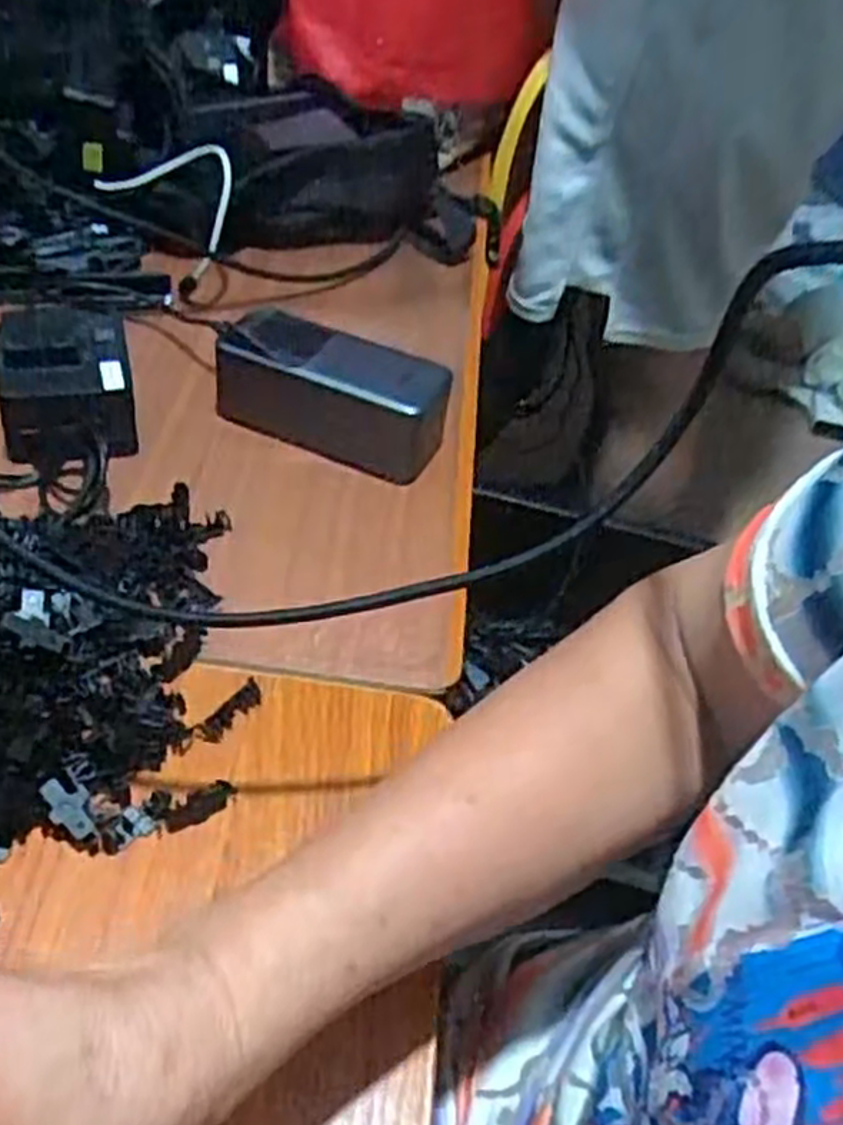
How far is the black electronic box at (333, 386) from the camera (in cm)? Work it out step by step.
Opposite edges: (214, 354), (444, 431)
Actual span ≈ 14.0 cm
Span in pixels = √((444 - 214)² + (431 - 354)²) = 243 px
Focal length ≈ 980 px
Depth = focal length × actual span / span in pixels = 980 × 14.0 / 243 = 56.5 cm
